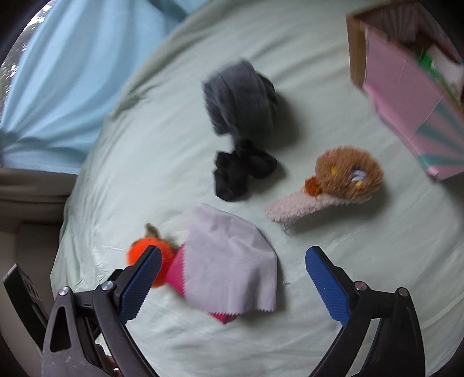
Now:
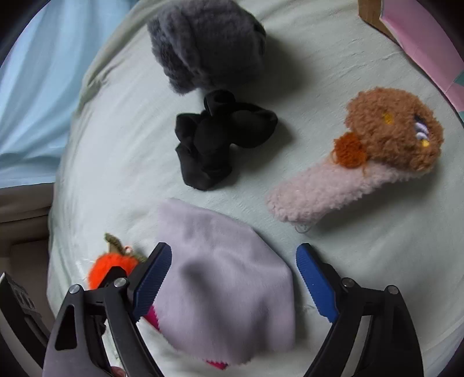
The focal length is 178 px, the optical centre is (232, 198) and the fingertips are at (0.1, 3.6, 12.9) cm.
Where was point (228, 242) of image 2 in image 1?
[239, 234]
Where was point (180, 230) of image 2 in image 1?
[208, 225]
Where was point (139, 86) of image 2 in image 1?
[181, 114]
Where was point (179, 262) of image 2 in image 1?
[205, 244]
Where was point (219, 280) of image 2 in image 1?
[231, 256]
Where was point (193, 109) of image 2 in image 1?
[227, 148]
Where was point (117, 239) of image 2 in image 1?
[156, 228]
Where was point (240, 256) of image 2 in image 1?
[246, 242]
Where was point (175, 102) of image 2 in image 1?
[214, 139]
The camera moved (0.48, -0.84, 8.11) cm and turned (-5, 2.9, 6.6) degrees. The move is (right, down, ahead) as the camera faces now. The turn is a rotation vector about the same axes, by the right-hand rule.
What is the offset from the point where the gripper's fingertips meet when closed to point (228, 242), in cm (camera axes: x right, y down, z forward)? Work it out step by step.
Same point in image 1: (239, 234)
Lens distortion: small
With the camera's turn undone = (239, 234) rotated by (5, -2.9, -6.6) degrees = (233, 218)
Disparity in y = 218 - 242 = -24 px
Pixels from centre = 218 - 198 = 20 px
Depth = (focal length · move down - pixels from centre · move ahead) / disparity = (178 · (-0.84) - 20 · 8.11) / (-24) = (-149.52 - 162.2) / (-24) = -311.72 / (-24) = 13.0 cm
Right of the camera = (x - centre x) · depth / focal length = (228 - 232) · 13.0 / 178 = -0.3 cm
Down from the camera = (y - centre y) · depth / focal length = (242 - 198) · 13.0 / 178 = 3.2 cm
Offset = (right, down, depth) - fingertips = (-0.3, 3.2, 13.0) - (0.1, 3.6, 12.9) = (-0.4, -0.4, 0.1) cm
Would closing now pinch that exact spot? yes
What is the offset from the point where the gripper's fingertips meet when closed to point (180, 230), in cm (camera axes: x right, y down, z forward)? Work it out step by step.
Same point in image 1: (208, 225)
Lens distortion: too large to triangulate
Estimated depth ≈ 14.9 cm
Right of the camera ≈ -4.5 cm
Down from the camera ≈ 2.8 cm
Offset = (right, down, depth) - fingertips = (-4.5, 2.8, 14.9) - (0.1, 3.6, 12.9) = (-4.6, -0.8, 2.0) cm
Would closing now pinch that exact spot? no
